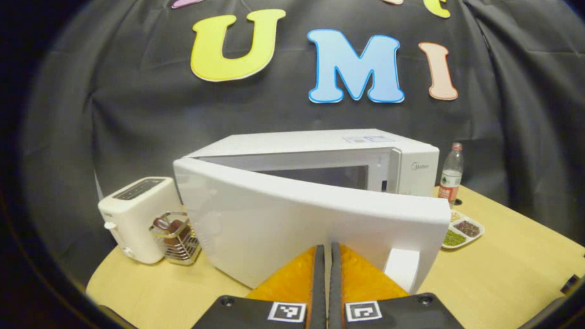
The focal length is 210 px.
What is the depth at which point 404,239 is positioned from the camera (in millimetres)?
117

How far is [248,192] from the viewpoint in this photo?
0.182m

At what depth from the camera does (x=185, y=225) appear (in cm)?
41.2

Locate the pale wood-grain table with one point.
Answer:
(511, 265)

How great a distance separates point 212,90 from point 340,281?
26.94 inches

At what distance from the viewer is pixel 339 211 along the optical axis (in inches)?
5.43

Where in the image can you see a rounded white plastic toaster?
[136, 217]

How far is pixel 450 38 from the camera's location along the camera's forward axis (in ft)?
1.956

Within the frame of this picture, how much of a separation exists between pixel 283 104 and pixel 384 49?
0.471m

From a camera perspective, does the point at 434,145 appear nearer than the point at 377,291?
No

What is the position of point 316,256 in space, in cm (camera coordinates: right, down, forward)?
(1.4, 7.4, 12.9)

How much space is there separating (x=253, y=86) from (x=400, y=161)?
0.538m

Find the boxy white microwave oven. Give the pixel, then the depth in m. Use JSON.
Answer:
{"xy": [325, 146], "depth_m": 0.318}

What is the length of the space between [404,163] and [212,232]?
30.9 centimetres

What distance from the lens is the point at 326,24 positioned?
1.931ft

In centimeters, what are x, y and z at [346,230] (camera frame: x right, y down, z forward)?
(3.8, 5.5, 14.0)

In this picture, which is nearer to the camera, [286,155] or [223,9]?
[286,155]

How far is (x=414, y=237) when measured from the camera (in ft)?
0.371

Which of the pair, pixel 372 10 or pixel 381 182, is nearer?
pixel 381 182

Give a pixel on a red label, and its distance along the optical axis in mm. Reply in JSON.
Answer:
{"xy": [448, 192], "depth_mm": 478}

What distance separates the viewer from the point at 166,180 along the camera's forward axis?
0.487m

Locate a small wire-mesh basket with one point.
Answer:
[175, 237]
